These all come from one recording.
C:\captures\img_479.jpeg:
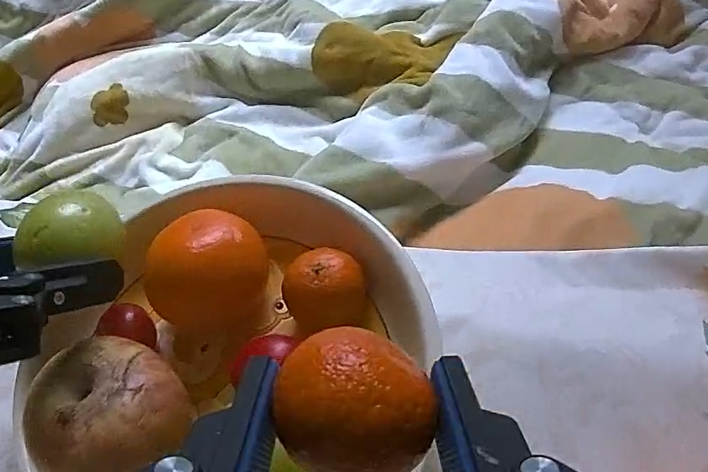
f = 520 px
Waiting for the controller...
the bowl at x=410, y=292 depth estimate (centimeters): 20
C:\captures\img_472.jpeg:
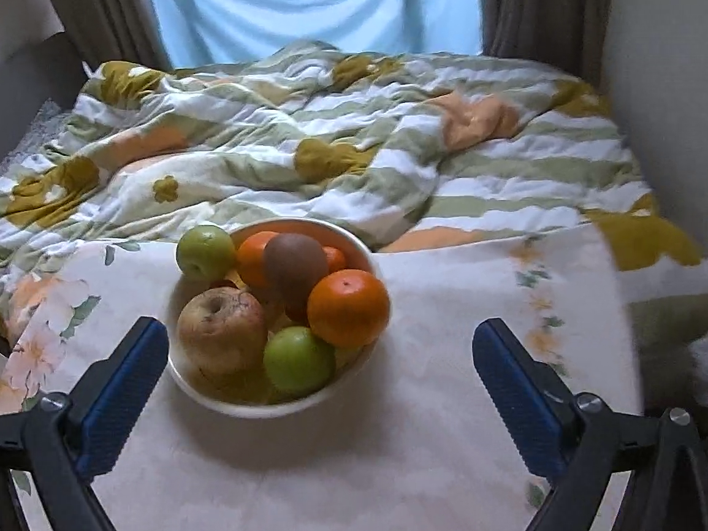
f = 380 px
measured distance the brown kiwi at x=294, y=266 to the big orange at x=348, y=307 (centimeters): 6
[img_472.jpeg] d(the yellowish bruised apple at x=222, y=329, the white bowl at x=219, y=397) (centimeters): 6
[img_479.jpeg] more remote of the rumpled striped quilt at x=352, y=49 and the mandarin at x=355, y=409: rumpled striped quilt
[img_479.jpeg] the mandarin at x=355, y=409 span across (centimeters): 4
